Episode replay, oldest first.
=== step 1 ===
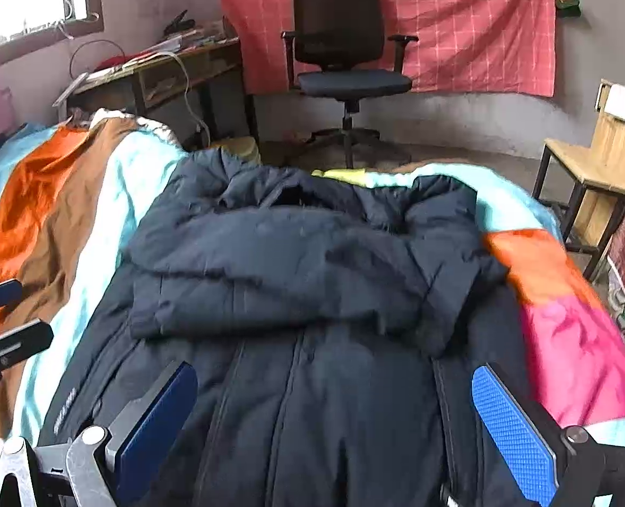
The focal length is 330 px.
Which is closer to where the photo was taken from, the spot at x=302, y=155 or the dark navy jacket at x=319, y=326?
The dark navy jacket at x=319, y=326

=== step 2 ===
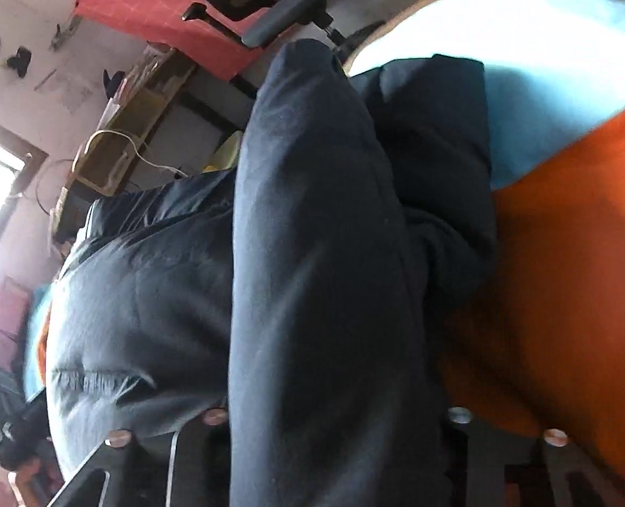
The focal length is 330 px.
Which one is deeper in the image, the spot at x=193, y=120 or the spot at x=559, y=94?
The spot at x=193, y=120

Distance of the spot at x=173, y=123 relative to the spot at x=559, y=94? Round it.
~178 centimetres

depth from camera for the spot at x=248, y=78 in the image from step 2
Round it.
~156 centimetres

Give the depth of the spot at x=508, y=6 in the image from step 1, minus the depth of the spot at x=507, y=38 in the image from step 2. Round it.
101 centimetres

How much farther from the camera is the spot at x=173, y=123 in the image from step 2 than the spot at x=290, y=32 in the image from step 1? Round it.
41 centimetres

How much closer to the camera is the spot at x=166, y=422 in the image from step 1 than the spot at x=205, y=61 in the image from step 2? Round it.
126 centimetres

